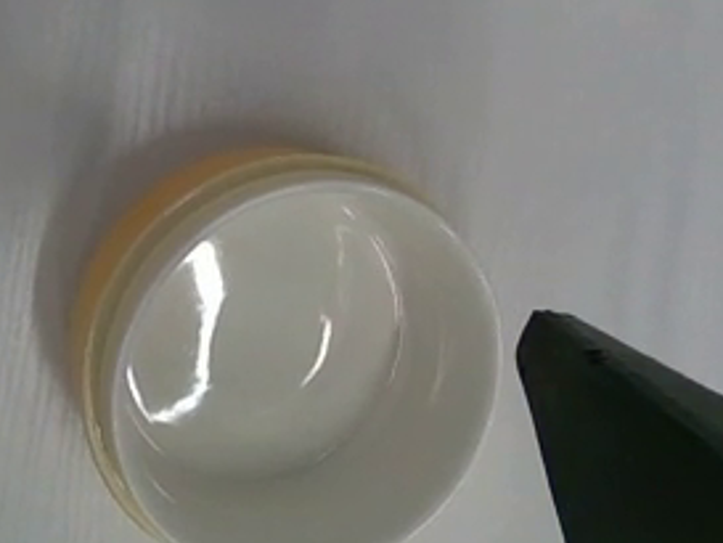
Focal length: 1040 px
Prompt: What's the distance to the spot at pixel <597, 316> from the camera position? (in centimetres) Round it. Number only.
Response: 37

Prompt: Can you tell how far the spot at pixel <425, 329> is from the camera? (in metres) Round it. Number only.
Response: 0.32

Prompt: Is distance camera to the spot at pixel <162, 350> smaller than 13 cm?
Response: nope

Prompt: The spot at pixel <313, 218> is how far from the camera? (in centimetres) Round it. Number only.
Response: 31

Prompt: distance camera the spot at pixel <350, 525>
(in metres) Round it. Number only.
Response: 0.29

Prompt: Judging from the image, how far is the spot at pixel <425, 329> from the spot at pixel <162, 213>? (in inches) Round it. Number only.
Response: 4

